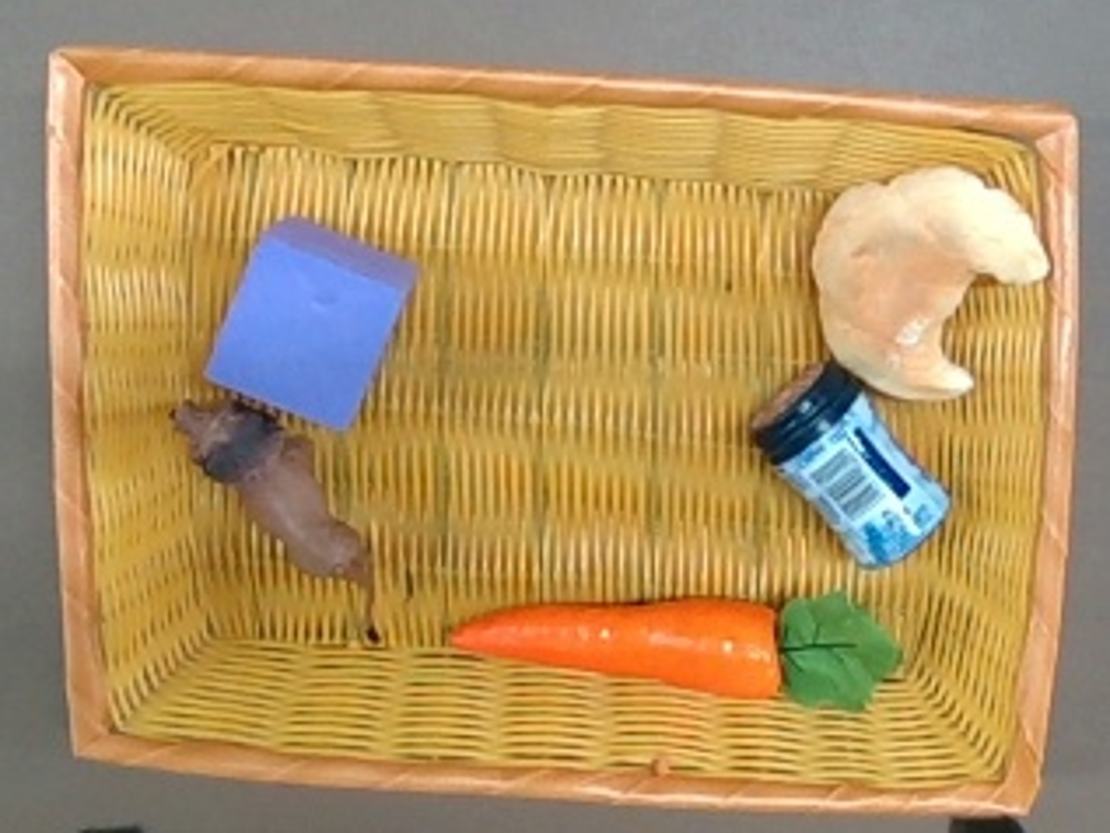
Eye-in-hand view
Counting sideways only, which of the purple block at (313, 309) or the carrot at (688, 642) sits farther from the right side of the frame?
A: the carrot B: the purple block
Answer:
B
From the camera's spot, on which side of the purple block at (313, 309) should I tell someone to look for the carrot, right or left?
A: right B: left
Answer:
A
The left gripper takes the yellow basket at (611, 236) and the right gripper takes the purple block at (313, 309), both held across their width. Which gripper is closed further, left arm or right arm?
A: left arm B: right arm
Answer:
B
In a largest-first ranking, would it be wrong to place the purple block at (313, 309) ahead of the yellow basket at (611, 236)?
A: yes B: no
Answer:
A
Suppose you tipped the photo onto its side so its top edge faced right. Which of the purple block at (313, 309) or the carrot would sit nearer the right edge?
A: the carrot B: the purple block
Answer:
B
